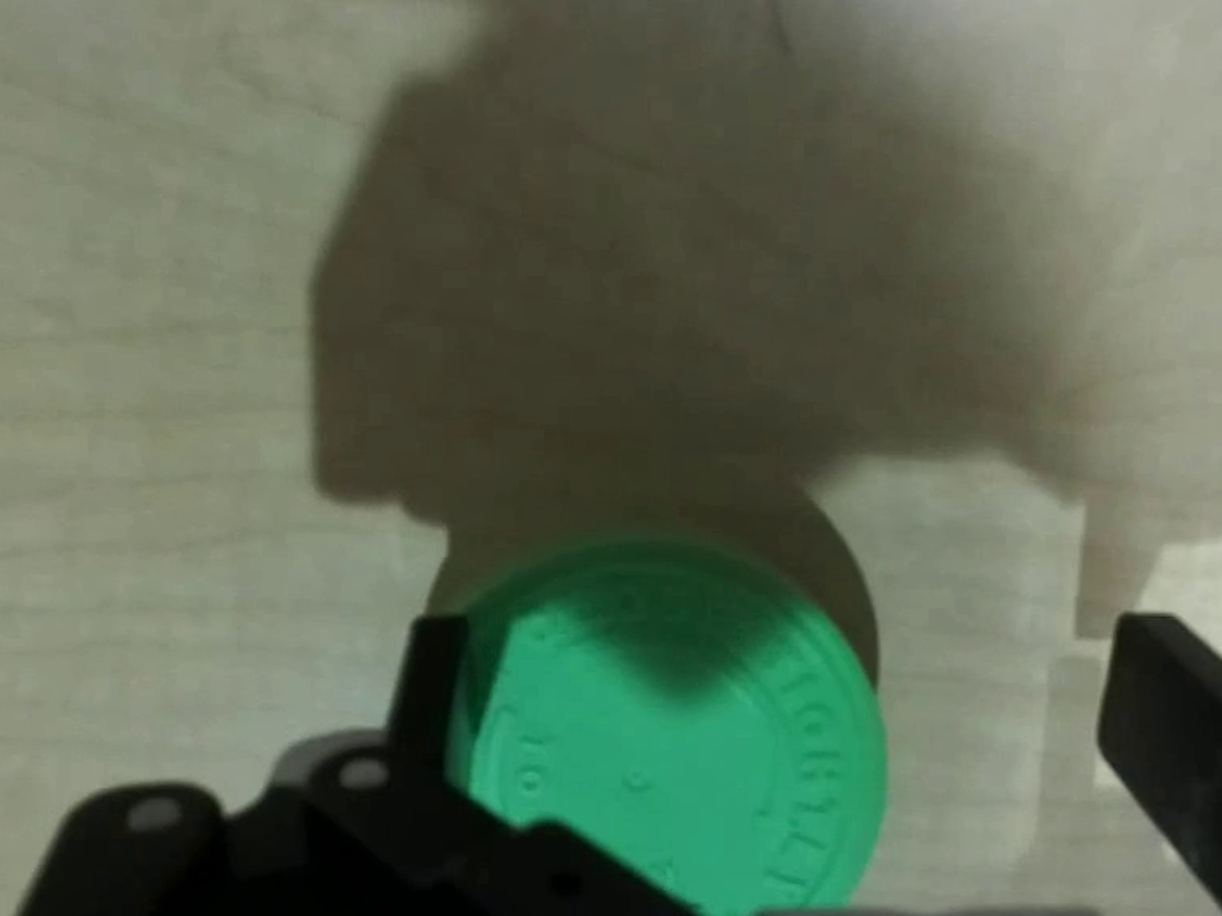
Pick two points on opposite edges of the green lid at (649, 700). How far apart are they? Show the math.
True span ≈ 6.5 cm
Endpoints: (466, 612), (882, 812)
Apparent span = √((882 − 466)² + (812 − 612)²) = 462 px
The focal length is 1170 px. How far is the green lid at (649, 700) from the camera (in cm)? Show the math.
Depth = focal length × true span ÷ apparent span = 1170 × 6.5 ÷ 462 = 16.5 cm
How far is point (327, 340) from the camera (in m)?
0.17
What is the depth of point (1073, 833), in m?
0.19
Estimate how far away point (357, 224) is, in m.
0.17
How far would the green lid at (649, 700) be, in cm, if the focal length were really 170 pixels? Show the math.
Depth = focal length × true span ÷ apparent span = 170 × 6.5 ÷ 462 = 2.4 cm
